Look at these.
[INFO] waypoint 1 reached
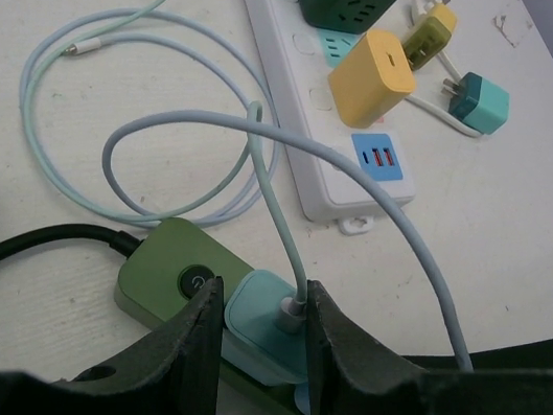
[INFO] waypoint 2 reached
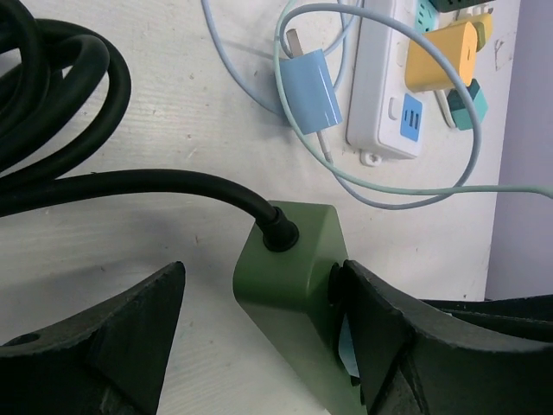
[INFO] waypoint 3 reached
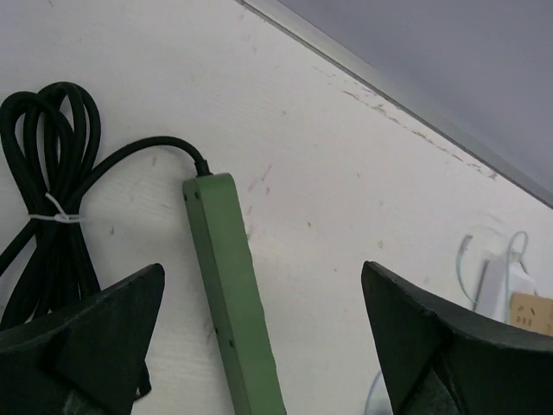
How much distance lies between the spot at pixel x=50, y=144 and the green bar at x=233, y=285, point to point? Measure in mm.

~144 millimetres

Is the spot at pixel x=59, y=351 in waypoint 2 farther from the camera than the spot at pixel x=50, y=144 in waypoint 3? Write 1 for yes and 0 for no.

0

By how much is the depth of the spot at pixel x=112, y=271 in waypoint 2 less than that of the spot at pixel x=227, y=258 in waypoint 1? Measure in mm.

31 millimetres

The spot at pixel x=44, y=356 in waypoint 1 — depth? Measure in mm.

~172 millimetres

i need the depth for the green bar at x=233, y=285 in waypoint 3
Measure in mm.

~227 millimetres

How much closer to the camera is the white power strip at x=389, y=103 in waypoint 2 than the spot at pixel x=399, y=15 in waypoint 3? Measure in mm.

43 millimetres

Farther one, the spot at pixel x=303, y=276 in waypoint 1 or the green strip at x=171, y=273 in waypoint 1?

the green strip at x=171, y=273 in waypoint 1

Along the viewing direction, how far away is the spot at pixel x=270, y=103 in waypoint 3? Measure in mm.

~293 millimetres

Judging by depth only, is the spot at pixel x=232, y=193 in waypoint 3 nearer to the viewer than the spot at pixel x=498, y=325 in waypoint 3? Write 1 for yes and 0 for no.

0

